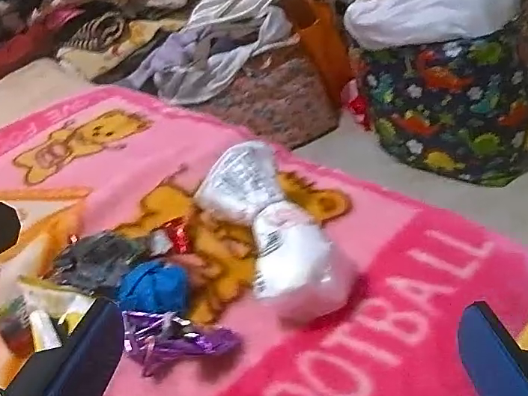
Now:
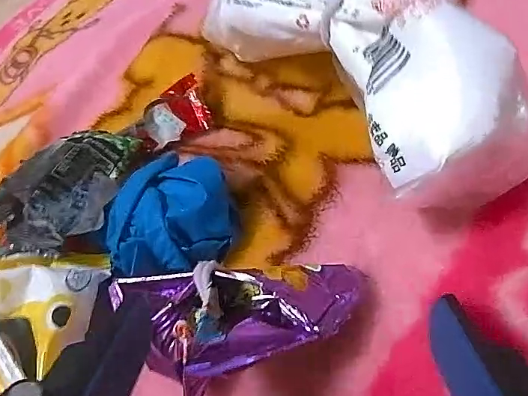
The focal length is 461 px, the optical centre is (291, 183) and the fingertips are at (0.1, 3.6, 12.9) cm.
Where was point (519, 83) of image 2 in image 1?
[332, 269]
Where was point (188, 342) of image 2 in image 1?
[153, 344]
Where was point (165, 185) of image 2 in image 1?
[156, 275]
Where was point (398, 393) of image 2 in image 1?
[241, 390]
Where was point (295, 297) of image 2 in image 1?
[206, 335]
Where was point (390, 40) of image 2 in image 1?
[277, 234]
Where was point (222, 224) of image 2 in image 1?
[180, 300]
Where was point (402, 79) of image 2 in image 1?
[275, 254]
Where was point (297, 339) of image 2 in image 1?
[203, 353]
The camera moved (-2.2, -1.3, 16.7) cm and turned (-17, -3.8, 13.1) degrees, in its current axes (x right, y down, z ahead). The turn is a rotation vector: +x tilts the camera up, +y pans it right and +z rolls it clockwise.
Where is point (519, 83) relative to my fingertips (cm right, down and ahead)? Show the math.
In image 1: (332, 269)
Lens distortion: too large to triangulate
Depth by eye ≈ 11.9 cm
Right of the camera ≈ 6.6 cm
Down from the camera ≈ -2.9 cm
From the fingertips = (right, down, depth) - fingertips = (6.6, -2.9, 11.9) - (0.1, 3.6, 12.9) = (6.5, -6.5, -1.0) cm
Would the fingertips close on that exact spot? no
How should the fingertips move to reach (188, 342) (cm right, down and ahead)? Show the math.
In image 1: (153, 344)
Lens distortion: too large to triangulate
Depth by eye ≈ 12.2 cm
Right of the camera ≈ -2.9 cm
Down from the camera ≈ 4.5 cm
From the fingertips = (right, down, depth) - fingertips = (-2.9, 4.5, 12.2) - (0.1, 3.6, 12.9) = (-3.0, 0.9, -0.7) cm
Would the fingertips close on that exact spot? maybe
